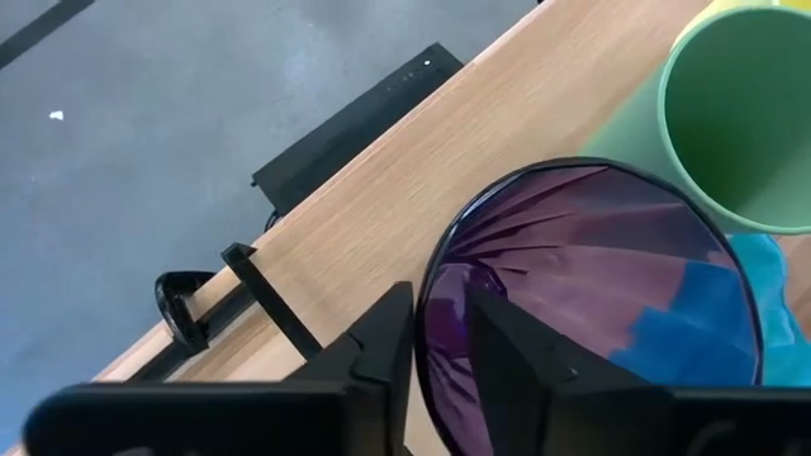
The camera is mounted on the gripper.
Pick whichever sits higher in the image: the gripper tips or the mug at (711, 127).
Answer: the mug at (711, 127)
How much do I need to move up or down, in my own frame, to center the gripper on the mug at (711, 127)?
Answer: up by 3.6 cm
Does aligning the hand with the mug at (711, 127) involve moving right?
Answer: yes
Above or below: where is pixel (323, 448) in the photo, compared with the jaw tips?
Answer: below
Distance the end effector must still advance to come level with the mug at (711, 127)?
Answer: 10.7 cm
